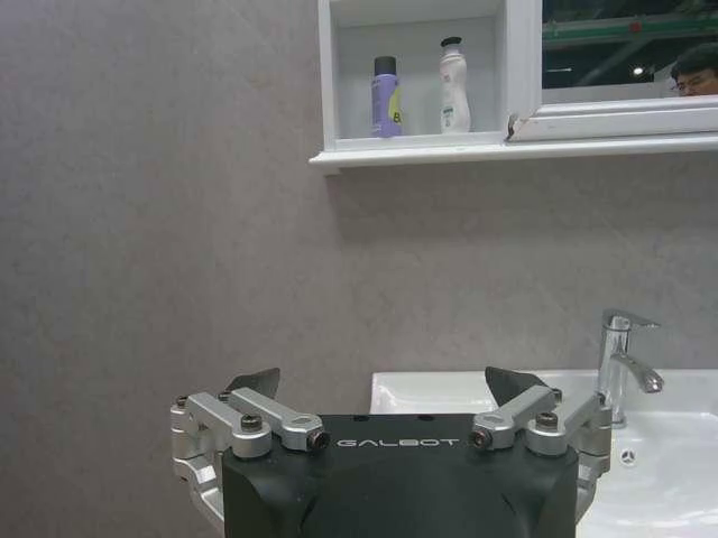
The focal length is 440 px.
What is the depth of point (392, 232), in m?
0.768
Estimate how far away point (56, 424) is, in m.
0.869
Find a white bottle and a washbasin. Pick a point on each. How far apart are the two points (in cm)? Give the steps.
White bottle: pixel (452, 67), depth ≈ 65.5 cm
Washbasin: pixel (659, 490), depth ≈ 63.7 cm
Offset in the image plane ≈ 69.6 cm
Depth offset = 65.5 - 63.7 = 1.8 cm
Distance = sqrt(offset in the image plane^2 + depth offset^2) = sqrt(69.6^2 + 1.8^2) = 69.6 cm
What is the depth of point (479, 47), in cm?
72.5
